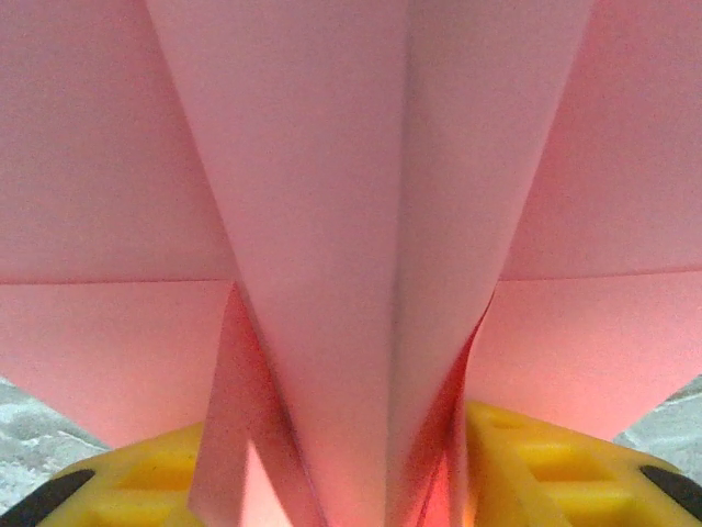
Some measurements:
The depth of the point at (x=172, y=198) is 2.7 inches.
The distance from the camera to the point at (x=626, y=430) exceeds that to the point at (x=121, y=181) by 1.2 inches.
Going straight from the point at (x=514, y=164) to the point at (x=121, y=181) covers 2.4 inches.
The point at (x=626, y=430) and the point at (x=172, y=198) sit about 4.2 inches from each other.
